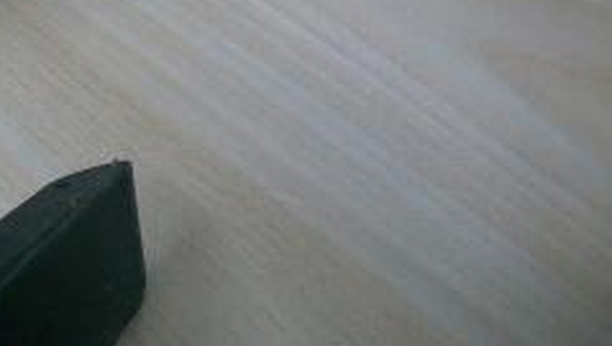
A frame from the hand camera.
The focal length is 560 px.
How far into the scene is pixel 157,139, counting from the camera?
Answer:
11.2 cm
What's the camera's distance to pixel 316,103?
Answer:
11.3 cm
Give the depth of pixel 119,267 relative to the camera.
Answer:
8.0 cm
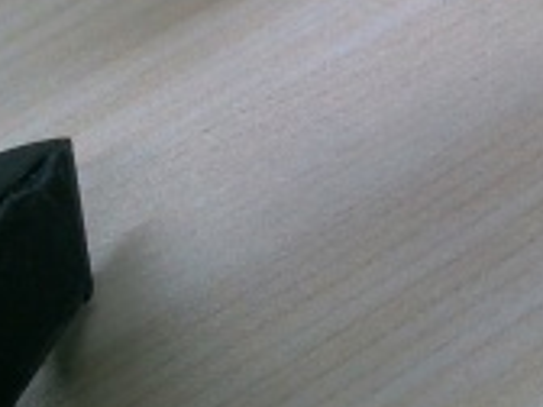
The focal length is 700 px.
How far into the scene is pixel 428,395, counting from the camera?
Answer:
9.2 cm
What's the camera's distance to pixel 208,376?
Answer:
9.7 cm
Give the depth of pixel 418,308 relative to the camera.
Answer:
9.6 cm
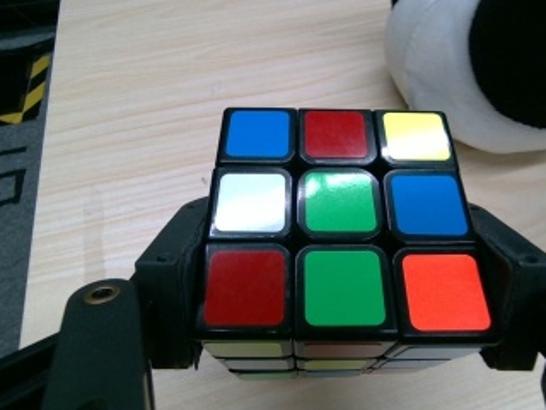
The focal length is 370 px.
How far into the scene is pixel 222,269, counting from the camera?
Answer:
6.8 cm
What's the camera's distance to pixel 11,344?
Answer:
79.8 cm
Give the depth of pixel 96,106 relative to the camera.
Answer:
25.5 cm
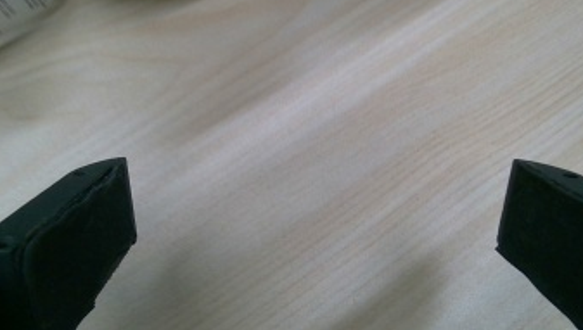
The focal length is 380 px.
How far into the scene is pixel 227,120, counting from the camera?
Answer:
12.7 cm
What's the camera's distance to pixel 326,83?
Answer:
13.5 cm
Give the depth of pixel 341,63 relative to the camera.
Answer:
13.9 cm
